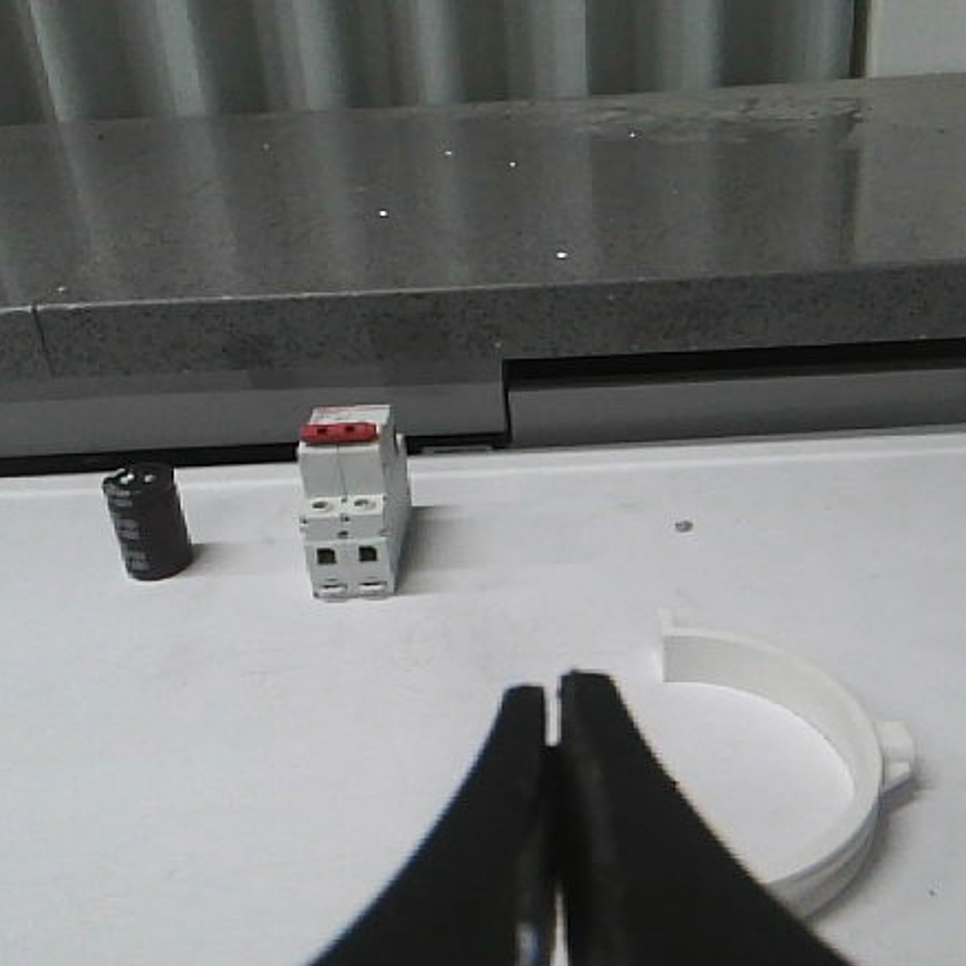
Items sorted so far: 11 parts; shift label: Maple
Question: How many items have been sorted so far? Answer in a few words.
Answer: 11 parts

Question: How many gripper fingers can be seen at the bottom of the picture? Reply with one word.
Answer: Two

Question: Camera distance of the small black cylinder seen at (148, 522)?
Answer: 48.1 cm

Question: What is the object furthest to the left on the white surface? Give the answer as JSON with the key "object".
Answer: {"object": "dark cylinder with pale printed markings"}

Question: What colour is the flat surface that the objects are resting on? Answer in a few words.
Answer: A white surface

